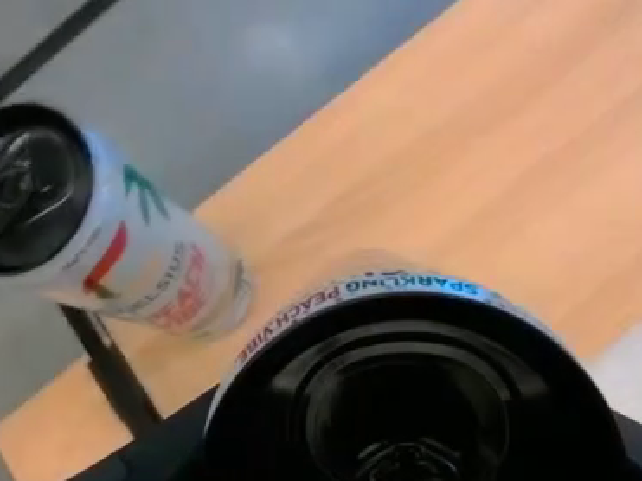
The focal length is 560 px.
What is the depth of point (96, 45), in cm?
142.8
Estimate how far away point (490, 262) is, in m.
0.303
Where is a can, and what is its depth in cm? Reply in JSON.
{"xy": [57, 224], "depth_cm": 16.3}
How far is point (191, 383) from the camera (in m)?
0.323
